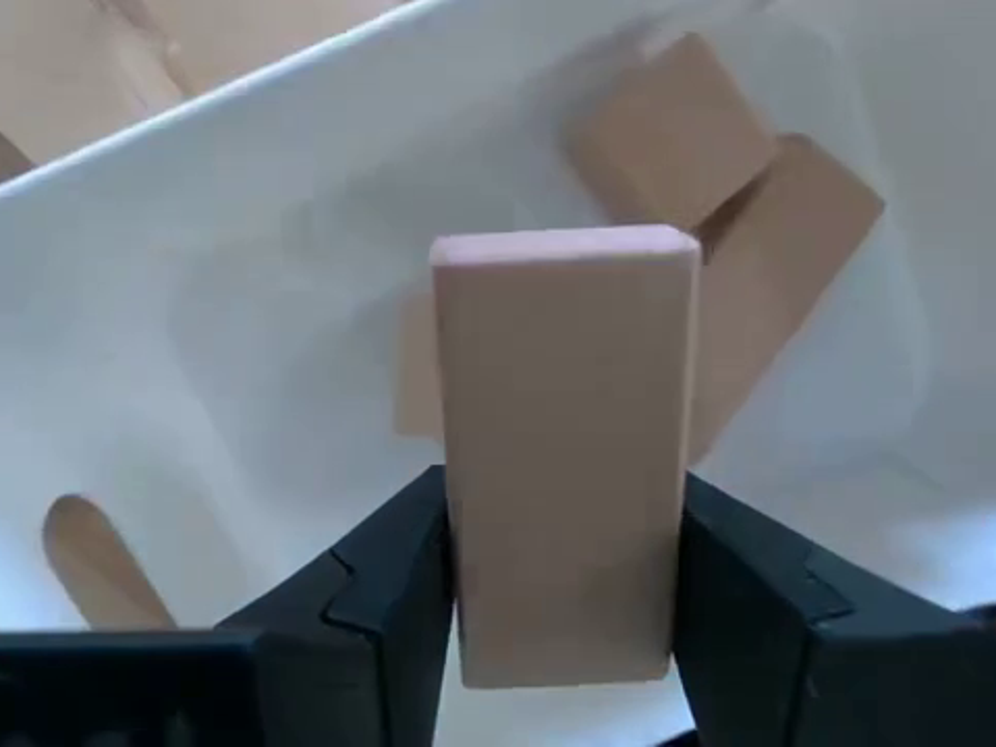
Operator: 5 centimetres: is the tan block at [565, 301] wider than that? Answer in JSON.
Robot: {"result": false}
Operator: Give the depth of the white tray relative to the camera. Report lengths in cm. Answer in JSON.
Robot: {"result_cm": 16.7}
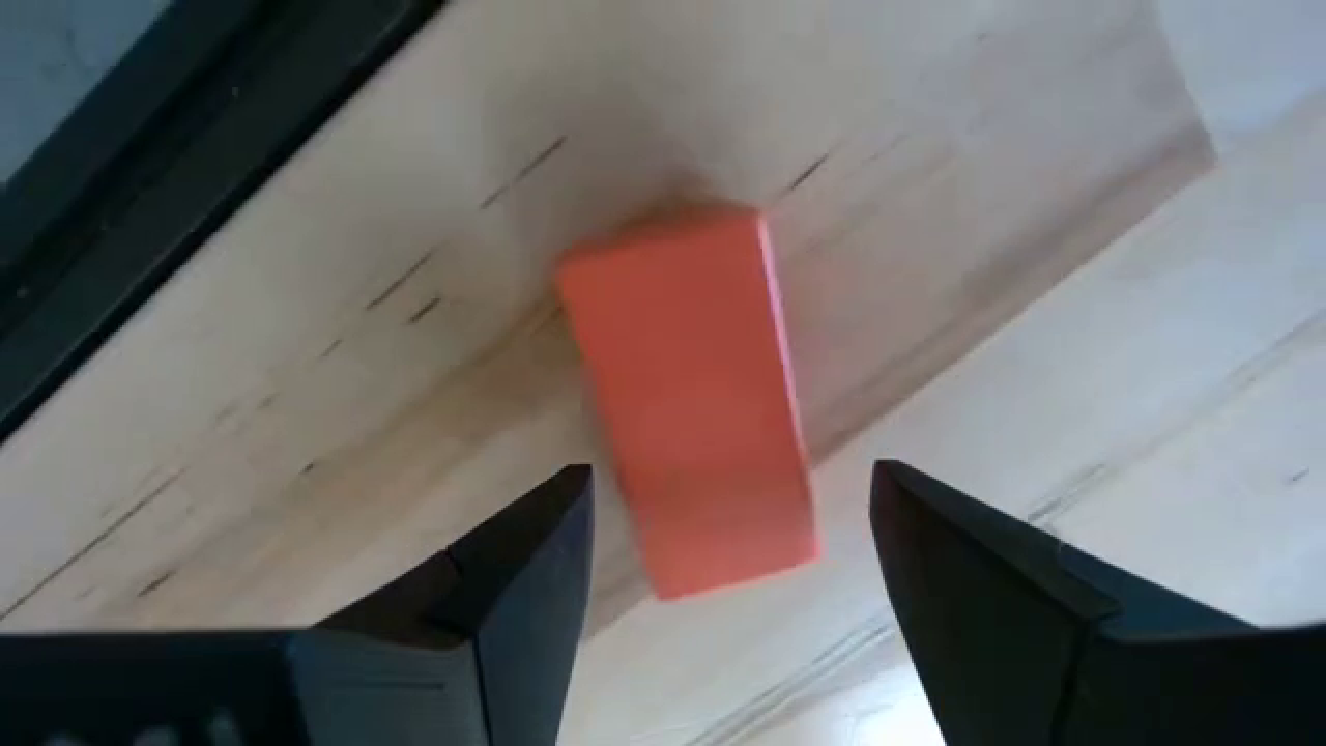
Operator: 6 centimetres: is the red-orange block wider than that? Answer in JSON.
Robot: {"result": false}
Operator: Give the depth of the red-orange block relative to the camera. Report lengths in cm. Answer in JSON.
Robot: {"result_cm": 9.2}
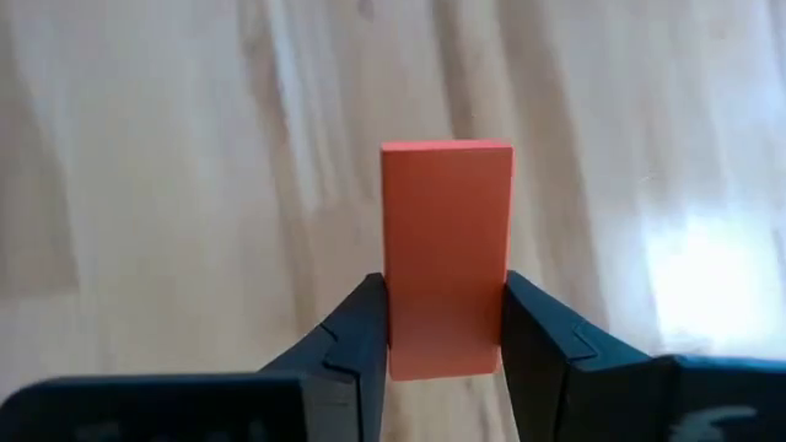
Operator: Give the depth of the red-orange block relative to the camera. Report lengths in cm. Answer in JSON.
Robot: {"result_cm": 8.8}
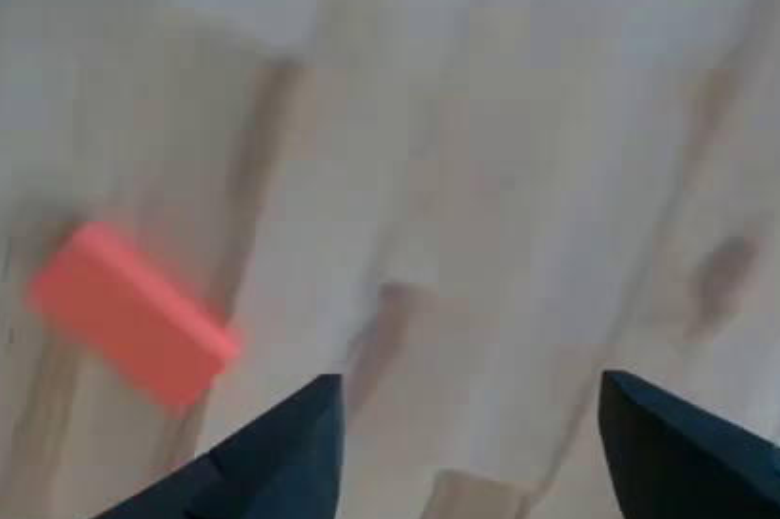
Operator: Give the depth of the red-orange block relative to the camera. Report lengths in cm. Answer in JSON.
Robot: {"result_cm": 18.8}
